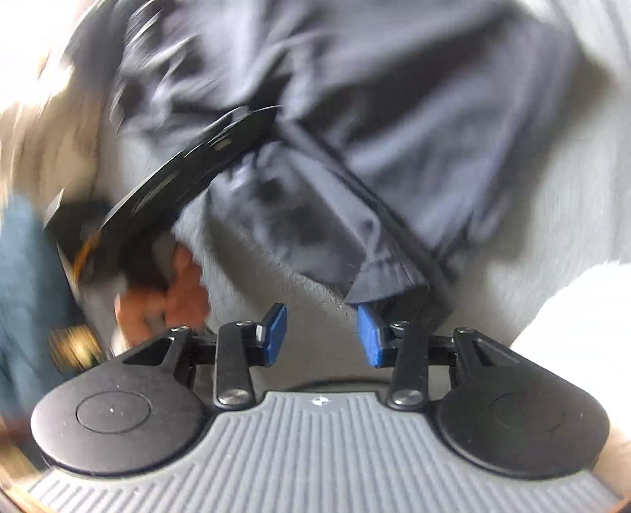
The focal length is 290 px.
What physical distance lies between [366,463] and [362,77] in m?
0.195

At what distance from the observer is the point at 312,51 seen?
0.176m

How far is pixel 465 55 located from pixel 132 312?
0.956 feet

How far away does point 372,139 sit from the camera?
178 mm

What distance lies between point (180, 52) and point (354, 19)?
205mm

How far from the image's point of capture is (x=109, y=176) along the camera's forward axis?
1.339 ft

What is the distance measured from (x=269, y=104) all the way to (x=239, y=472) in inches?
8.79

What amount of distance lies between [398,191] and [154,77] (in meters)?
0.309

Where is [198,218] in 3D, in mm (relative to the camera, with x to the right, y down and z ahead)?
(-125, -27, 273)

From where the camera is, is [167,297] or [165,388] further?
[167,297]

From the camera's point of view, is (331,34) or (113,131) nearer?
(331,34)

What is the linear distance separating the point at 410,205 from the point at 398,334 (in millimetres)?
104

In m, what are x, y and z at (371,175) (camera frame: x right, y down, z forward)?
(0.031, -0.045, 0.183)

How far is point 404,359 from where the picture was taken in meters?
0.073

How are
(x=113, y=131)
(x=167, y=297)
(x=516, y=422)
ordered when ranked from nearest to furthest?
(x=516, y=422) → (x=167, y=297) → (x=113, y=131)

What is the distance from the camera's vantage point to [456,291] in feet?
0.558

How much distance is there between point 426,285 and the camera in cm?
17.2

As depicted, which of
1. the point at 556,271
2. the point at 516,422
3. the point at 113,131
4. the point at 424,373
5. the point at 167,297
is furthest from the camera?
the point at 113,131

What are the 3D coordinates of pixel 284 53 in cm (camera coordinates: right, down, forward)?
(-3.0, -14.8, 19.1)

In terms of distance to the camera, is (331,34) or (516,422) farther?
(331,34)

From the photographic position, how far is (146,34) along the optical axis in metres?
0.254

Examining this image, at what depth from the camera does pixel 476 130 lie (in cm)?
14.8

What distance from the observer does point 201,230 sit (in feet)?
0.893
